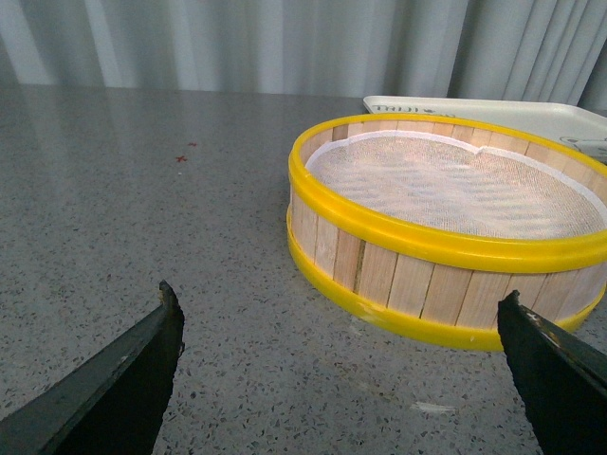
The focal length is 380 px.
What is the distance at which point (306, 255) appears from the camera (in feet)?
0.777

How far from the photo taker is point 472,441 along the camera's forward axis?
6.21 inches

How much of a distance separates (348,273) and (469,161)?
206mm

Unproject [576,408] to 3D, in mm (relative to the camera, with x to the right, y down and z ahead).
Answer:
(55, 35, 75)

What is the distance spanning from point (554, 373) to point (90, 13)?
787 millimetres

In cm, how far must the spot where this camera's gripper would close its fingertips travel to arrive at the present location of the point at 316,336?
10.8

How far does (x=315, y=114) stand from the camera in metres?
0.599

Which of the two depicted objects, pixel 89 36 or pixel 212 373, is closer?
pixel 212 373

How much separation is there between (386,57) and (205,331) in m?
0.639

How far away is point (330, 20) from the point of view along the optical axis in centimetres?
65.3

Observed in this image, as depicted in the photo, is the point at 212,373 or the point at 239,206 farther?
the point at 239,206

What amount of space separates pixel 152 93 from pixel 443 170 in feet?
1.812

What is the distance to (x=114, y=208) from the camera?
31.5 centimetres

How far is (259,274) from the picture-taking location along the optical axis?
247 mm

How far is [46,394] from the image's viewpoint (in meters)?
0.065

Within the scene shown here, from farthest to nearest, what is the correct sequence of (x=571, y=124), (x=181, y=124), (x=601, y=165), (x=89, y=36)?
(x=89, y=36), (x=571, y=124), (x=181, y=124), (x=601, y=165)

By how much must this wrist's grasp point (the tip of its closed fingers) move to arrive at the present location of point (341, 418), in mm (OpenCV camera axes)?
(8, 59, 63)

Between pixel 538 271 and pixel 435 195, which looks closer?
pixel 538 271

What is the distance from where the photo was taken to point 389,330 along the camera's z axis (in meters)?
0.208

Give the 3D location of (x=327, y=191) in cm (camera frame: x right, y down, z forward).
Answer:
(1.3, -2.3, 20.6)

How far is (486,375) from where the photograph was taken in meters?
0.187

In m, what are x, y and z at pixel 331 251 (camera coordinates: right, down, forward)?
(0.016, 0.010, 0.213)

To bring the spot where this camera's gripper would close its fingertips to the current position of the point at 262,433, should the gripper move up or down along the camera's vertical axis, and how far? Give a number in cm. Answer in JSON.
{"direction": "down", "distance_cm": 6.2}

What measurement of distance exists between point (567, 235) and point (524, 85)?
1.856ft

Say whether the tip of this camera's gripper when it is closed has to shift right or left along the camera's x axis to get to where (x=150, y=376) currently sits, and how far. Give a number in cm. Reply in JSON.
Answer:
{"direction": "left", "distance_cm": 4.2}

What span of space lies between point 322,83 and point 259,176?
410 mm

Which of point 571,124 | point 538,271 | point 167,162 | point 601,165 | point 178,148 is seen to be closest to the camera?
point 538,271
